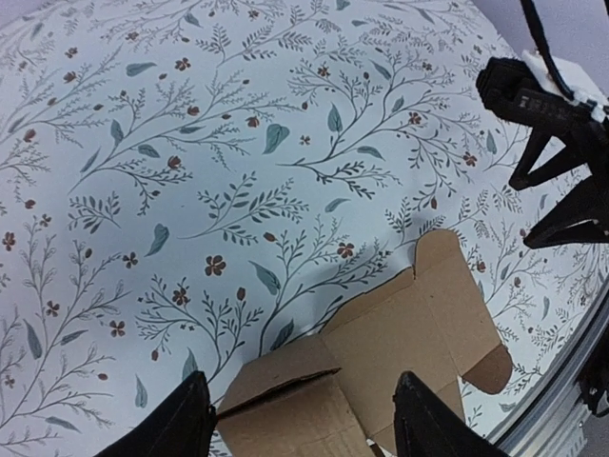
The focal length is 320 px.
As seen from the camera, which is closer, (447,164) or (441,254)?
(441,254)

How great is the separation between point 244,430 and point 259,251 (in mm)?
147

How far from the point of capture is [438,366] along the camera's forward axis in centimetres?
24.8

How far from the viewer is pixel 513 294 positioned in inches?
11.20

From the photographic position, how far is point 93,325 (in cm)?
20.9

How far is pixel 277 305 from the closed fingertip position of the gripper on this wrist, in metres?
0.150

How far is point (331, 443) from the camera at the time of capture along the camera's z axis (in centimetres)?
11.8

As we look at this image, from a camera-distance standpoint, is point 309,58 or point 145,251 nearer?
point 145,251

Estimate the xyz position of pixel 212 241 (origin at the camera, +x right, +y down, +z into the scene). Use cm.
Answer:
(-6.9, 1.4, 24.5)

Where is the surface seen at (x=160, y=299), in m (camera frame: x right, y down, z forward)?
(-0.107, 0.058, 0.226)

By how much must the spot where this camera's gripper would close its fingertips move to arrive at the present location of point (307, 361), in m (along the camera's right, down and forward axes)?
(0.003, 0.018, 0.063)

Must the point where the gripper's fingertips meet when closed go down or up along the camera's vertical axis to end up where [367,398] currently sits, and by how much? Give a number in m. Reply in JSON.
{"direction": "down", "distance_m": 0.088}

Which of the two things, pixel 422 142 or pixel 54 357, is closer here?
pixel 54 357

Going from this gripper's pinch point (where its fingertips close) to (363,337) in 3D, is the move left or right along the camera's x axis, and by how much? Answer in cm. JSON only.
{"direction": "right", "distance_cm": 4.8}

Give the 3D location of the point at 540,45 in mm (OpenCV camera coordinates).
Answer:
(113, -84, 109)

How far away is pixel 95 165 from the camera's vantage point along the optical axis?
24.1cm

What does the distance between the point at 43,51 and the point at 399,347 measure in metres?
0.486

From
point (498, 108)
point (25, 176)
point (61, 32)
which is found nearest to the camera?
point (498, 108)

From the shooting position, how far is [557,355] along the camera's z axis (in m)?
0.278

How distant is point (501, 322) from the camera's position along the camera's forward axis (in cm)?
27.4

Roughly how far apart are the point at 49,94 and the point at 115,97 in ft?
0.281

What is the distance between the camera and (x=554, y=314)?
290mm

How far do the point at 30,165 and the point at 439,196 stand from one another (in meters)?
0.393

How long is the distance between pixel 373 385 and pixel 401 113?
0.850 ft

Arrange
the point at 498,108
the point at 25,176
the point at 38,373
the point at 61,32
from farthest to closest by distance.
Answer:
1. the point at 61,32
2. the point at 25,176
3. the point at 38,373
4. the point at 498,108

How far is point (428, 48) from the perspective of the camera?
1.161ft

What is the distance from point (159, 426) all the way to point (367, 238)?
229 millimetres
